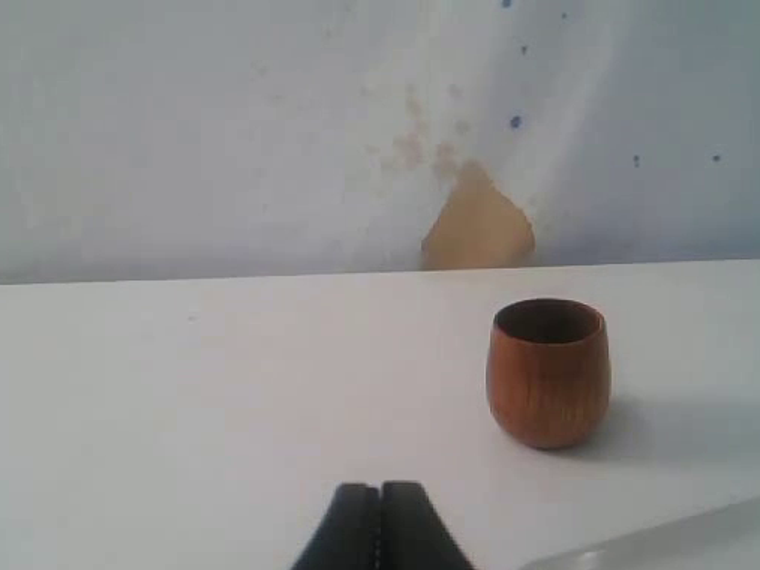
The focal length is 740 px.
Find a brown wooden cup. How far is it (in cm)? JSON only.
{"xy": [546, 371], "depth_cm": 41.4}
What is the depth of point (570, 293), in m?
0.637
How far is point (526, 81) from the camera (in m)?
0.618
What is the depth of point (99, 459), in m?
0.474
